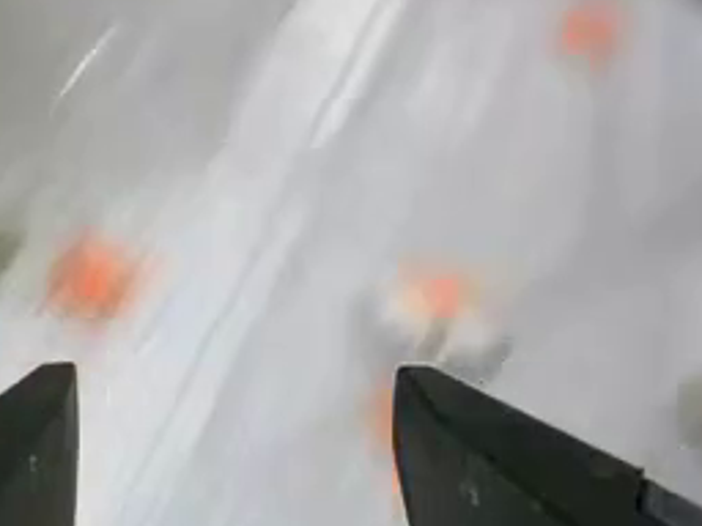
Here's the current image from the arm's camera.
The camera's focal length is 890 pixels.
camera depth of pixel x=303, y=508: 26.4 centimetres
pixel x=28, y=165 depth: 26.1 centimetres
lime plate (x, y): lime plate not found
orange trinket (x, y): x=91, y=275
